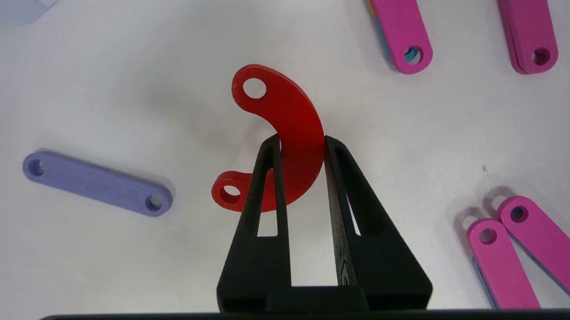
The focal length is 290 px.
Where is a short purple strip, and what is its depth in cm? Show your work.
Pixel: (95, 183)
Opposite edges: (24, 160), (171, 204)
Apparent size = sqrt((171 - 24)^2 + (204 - 160)^2) = 153 px
Physical size: about 9.1 cm
Depth = focal length * physical size / apparent size = 290 * 9.1 / 153 = 17.2 cm
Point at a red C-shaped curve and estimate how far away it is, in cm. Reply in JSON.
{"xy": [285, 106], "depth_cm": 12.2}
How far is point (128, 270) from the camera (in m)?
0.181
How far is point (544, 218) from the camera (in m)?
0.152
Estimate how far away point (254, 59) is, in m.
0.162
